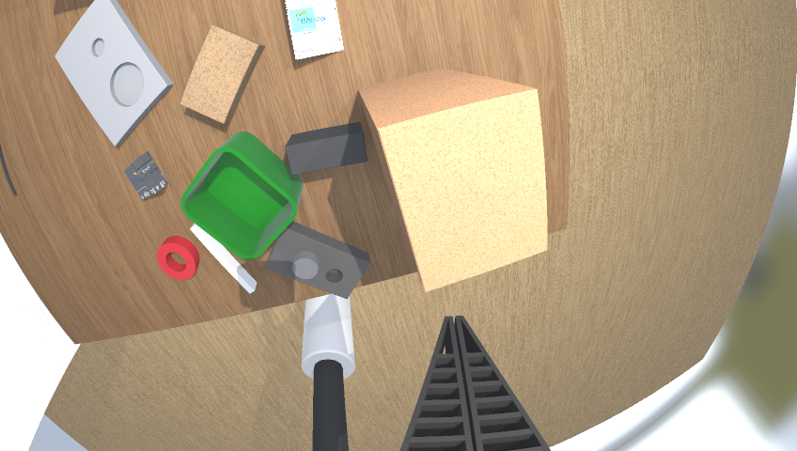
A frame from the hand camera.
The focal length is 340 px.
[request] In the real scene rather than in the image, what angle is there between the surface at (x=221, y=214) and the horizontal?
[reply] 90 deg.
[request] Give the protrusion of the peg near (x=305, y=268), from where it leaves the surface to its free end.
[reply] 1.6 cm.
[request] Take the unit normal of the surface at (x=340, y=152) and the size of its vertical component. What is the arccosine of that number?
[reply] 0 deg.
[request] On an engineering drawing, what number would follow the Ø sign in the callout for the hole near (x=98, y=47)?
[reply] 2.2 cm.
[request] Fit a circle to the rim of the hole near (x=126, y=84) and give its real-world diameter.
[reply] 5.2 cm.
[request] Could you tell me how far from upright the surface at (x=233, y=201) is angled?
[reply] 90 deg.
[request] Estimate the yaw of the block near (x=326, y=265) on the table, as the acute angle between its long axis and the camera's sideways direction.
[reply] 31 deg.
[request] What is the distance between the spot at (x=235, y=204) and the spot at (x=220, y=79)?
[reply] 15.4 cm.
